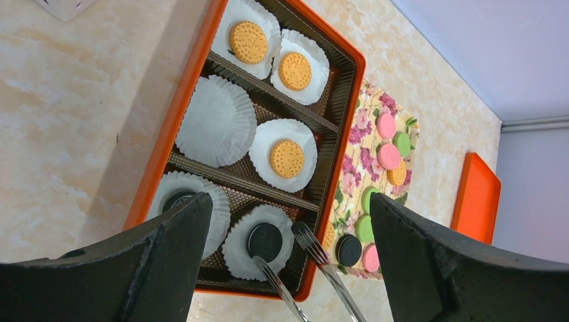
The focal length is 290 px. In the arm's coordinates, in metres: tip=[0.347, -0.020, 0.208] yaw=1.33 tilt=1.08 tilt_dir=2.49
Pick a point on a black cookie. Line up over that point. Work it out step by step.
Black cookie: at (264, 241)
Going straight down, the gripper lands at: (180, 189)
Offset right in the image ≈ 0.093 m
Offset up in the image ≈ -0.062 m
Image right, in the arm's axes = (cos(yaw), sin(yaw)) = (cos(1.33), sin(1.33)) = (0.238, 0.971)
Image up, in the arm's axes = (-sin(yaw), cos(yaw)) = (-0.971, 0.238)
Move = offset right * image right + offset up * image up = 0.093 * (0.238, 0.971) + (-0.062) * (-0.971, 0.238) = (0.082, 0.076) m
New position = tip + move = (0.347, -0.020) + (0.082, 0.076) = (0.429, 0.056) m
Length of the move = sqrt(0.082^2 + 0.076^2) = 0.112 m
Already lined up (within 0.02 m)? 0.112 >= 0.02, so no
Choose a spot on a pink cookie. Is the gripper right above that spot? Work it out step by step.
Pink cookie: at (388, 153)
Going straight down, the gripper lands at: (180, 189)
Offset right in the image ≈ 0.331 m
Offset up in the image ≈ 0.057 m
Image right, in the arm's axes = (cos(yaw), sin(yaw)) = (cos(1.33), sin(1.33)) = (0.238, 0.971)
Image up, in the arm's axes = (-sin(yaw), cos(yaw)) = (-0.971, 0.238)
Move = offset right * image right + offset up * image up = 0.331 * (0.238, 0.971) + 0.057 * (-0.971, 0.238) = (0.023, 0.335) m
New position = tip + move = (0.347, -0.020) + (0.023, 0.335) = (0.370, 0.315) m
Length of the move = sqrt(0.023^2 + 0.335^2) = 0.336 m
Lined up (within 0.02 m)? 0.336 >= 0.02, so no
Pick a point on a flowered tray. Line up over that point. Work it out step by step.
Flowered tray: at (362, 174)
Going straight down, the gripper lands at: (180, 189)
Offset right in the image ≈ 0.280 m
Offset up in the image ≈ 0.020 m
Image right, in the arm's axes = (cos(yaw), sin(yaw)) = (cos(1.33), sin(1.33)) = (0.238, 0.971)
Image up, in the arm's axes = (-sin(yaw), cos(yaw)) = (-0.971, 0.238)
Move = offset right * image right + offset up * image up = 0.280 * (0.238, 0.971) + 0.020 * (-0.971, 0.238) = (0.047, 0.277) m
New position = tip + move = (0.347, -0.020) + (0.047, 0.277) = (0.394, 0.257) m
Length of the move = sqrt(0.047^2 + 0.277^2) = 0.281 m
Already lined up (within 0.02 m)? 0.281 >= 0.02, so no
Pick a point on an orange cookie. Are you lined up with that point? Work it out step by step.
Orange cookie: at (295, 70)
Going straight down, the gripper lands at: (180, 189)
Offset right in the image ≈ 0.134 m
Offset up in the image ≈ 0.152 m
Image right, in the arm's axes = (cos(yaw), sin(yaw)) = (cos(1.33), sin(1.33)) = (0.238, 0.971)
Image up, in the arm's axes = (-sin(yaw), cos(yaw)) = (-0.971, 0.238)
Move = offset right * image right + offset up * image up = 0.134 * (0.238, 0.971) + 0.152 * (-0.971, 0.238) = (-0.116, 0.166) m
New position = tip + move = (0.347, -0.020) + (-0.116, 0.166) = (0.231, 0.146) m
Length of the move = sqrt((-0.116)^2 + 0.166^2) = 0.203 m
Lined up (within 0.02 m)? 0.203 >= 0.02, so no
